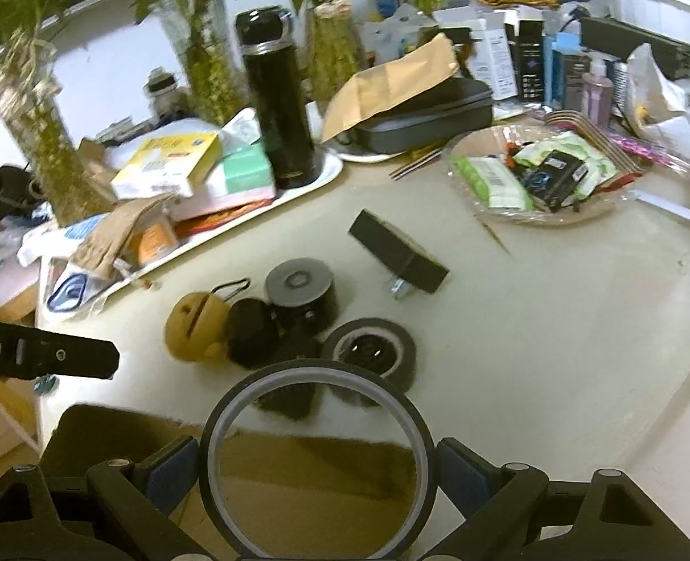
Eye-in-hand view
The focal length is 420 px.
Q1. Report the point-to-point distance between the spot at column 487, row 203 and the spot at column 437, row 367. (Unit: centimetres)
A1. 21.1 centimetres

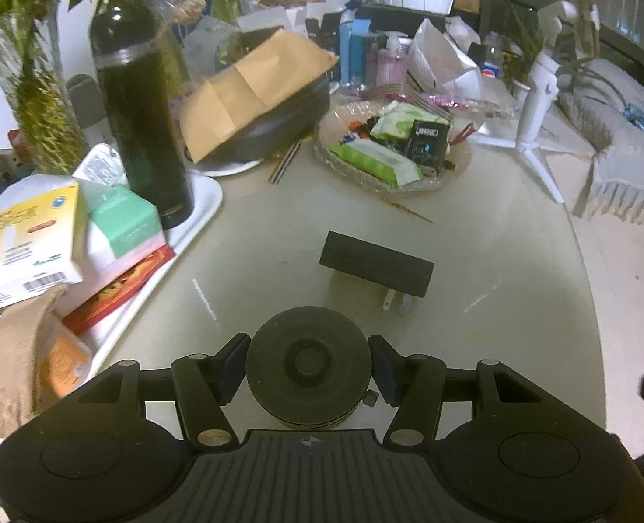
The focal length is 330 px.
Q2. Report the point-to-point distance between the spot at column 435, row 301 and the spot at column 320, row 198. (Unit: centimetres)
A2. 17.8 centimetres

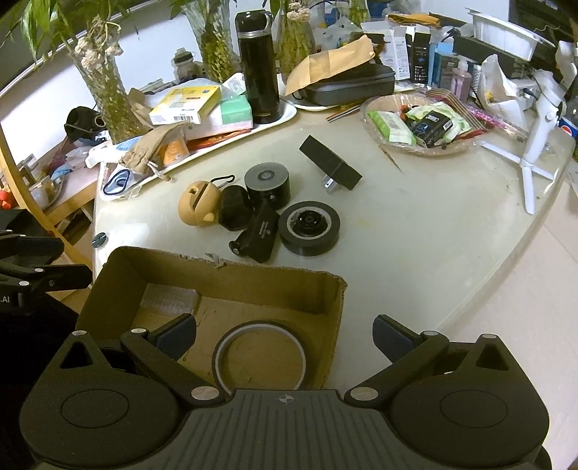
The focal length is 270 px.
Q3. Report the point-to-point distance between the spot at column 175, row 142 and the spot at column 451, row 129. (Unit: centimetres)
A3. 49.9 centimetres

